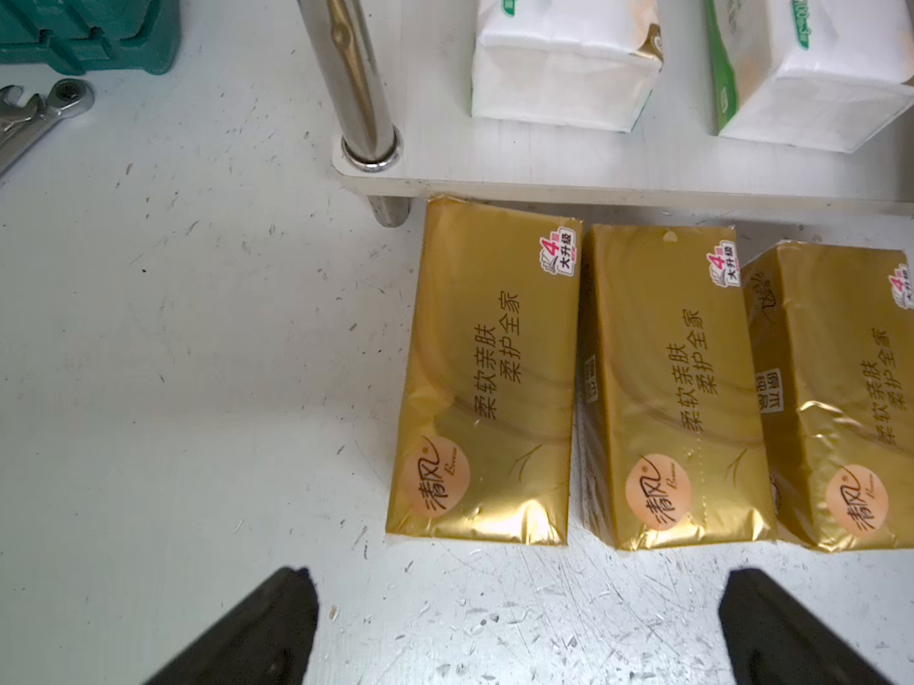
Question: The teal tool case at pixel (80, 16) sideways from the fingers: how far?
Answer: Left: 25.1 cm.

Question: I want to point straight at the teal tool case. In my camera view, up or down?
Answer: Up.

Question: Relative to the gripper, how far over to the left or right is the white tissue pack at pixel (567, 43)?
Answer: Right: 2.2 cm.

Question: What's the remaining forward stroke to the teal tool case?
Answer: About 23.7 cm.

Question: What forward distance along the gripper's pointing direction separates the fingertips from the white tissue pack at pixel (567, 43)?
Answer: About 16.8 cm.

